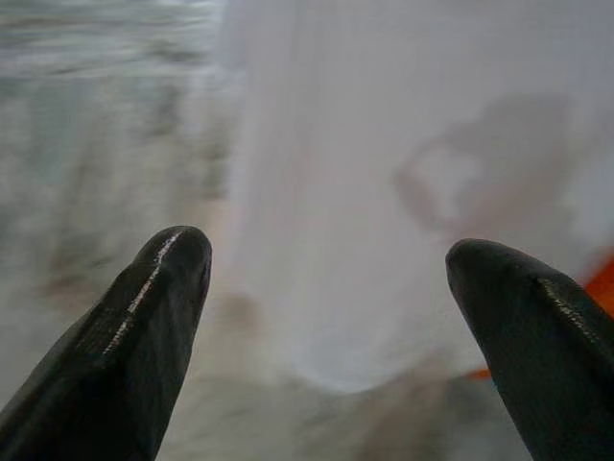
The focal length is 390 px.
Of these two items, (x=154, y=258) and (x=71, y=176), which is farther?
(x=71, y=176)

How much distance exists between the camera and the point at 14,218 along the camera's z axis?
0.86 meters

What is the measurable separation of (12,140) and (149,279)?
1.17 m

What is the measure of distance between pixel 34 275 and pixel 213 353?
419 mm

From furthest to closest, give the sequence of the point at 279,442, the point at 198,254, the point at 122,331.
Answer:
1. the point at 279,442
2. the point at 198,254
3. the point at 122,331

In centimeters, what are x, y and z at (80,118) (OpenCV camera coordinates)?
(-61.4, -30.1, 102.3)

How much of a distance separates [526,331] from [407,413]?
85.2cm

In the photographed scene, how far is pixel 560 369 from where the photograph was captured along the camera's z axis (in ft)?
0.21

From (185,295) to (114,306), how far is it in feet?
0.06

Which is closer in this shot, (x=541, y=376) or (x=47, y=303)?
(x=541, y=376)

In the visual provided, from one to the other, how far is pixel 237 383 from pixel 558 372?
0.79 m

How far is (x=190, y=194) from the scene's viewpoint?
929 millimetres

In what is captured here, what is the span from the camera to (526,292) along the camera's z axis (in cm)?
7.2

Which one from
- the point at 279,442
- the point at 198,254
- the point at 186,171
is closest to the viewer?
the point at 198,254

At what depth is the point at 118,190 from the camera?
0.92 meters

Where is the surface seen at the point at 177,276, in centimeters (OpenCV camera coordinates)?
(-2.6, 0.9, 7.6)

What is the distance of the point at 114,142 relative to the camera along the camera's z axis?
0.99 m

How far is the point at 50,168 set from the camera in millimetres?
930

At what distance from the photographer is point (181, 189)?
93.3 cm

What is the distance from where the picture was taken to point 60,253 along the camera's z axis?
32.86 inches

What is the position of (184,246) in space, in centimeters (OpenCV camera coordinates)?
(-2.9, 0.3, 8.8)

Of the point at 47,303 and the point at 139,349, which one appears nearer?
the point at 139,349

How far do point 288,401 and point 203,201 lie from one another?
48.8 cm
